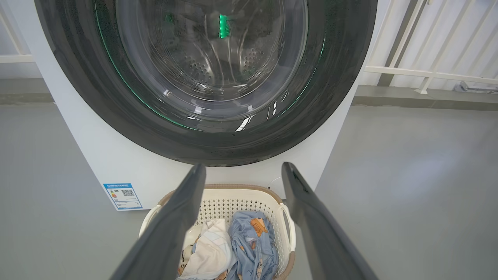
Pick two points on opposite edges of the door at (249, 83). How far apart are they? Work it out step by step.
Real span ≈ 45.4 cm
Endpoints: (71, 83), (353, 83)
Span in the image = 353 - 71 = 282 px
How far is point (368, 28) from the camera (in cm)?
27.5
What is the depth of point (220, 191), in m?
0.481
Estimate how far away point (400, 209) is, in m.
0.610
